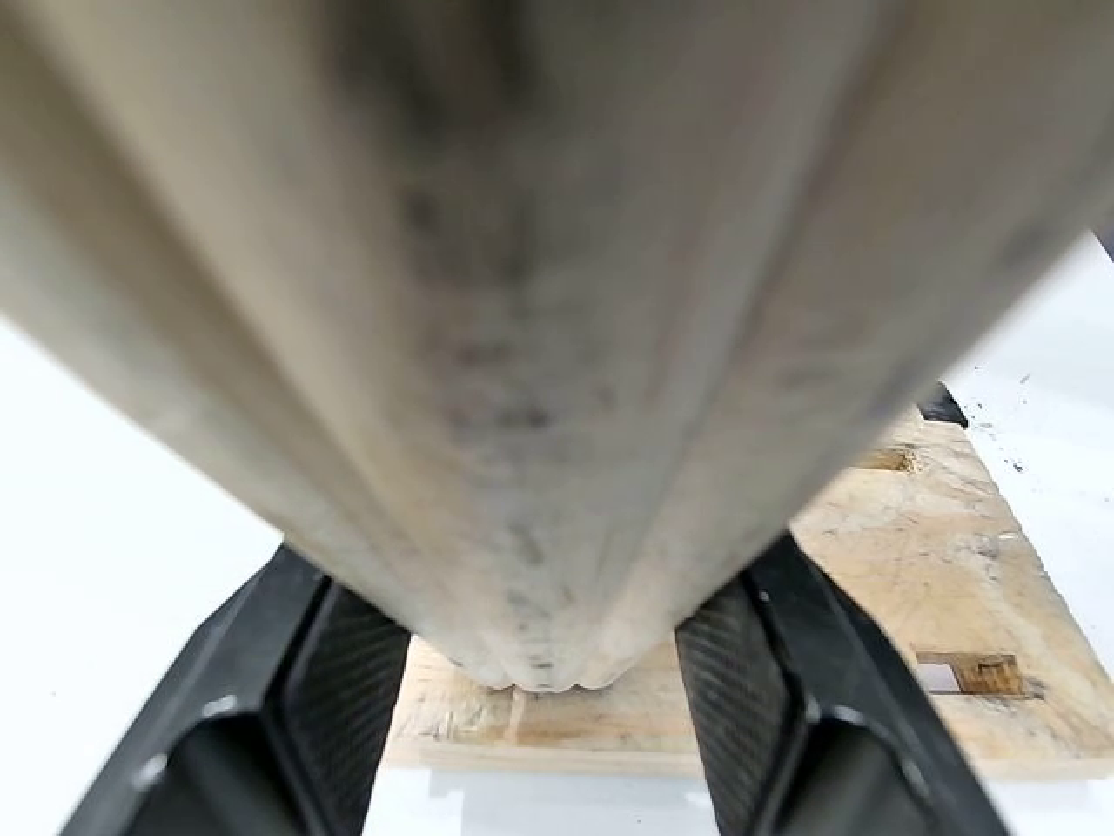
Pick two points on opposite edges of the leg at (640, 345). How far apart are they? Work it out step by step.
Actual size ~ 6.7 cm
Opposite edges: (42, 345), (973, 345)
Size in pixels = 973 - 42 = 931 px
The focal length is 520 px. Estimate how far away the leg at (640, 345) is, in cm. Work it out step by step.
Depth = focal length * actual size / size in pixels = 520 * 6.7 / 931 = 3.7 cm
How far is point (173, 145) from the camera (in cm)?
2.6
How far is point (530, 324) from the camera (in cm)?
3.5
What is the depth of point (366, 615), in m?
0.067
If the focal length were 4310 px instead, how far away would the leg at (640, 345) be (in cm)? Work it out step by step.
Depth = focal length * actual size / size in pixels = 4310 * 6.7 / 931 = 31.0 cm
